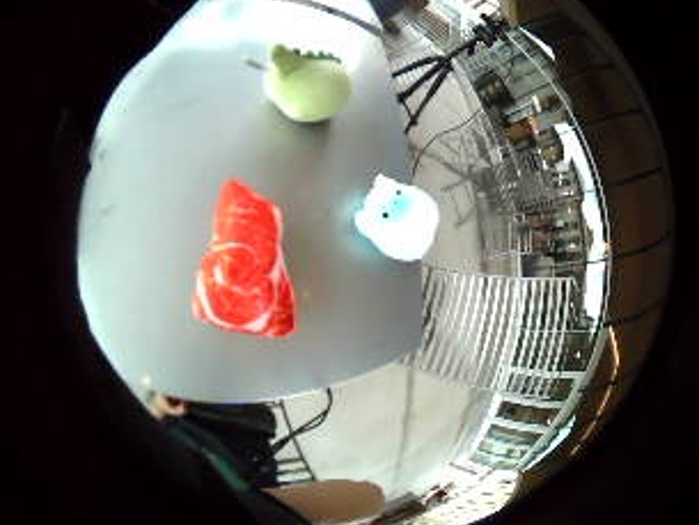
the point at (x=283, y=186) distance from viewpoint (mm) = 222
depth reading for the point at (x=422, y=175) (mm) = 1528
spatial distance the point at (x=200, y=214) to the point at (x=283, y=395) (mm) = 305
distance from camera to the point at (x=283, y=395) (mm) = 240
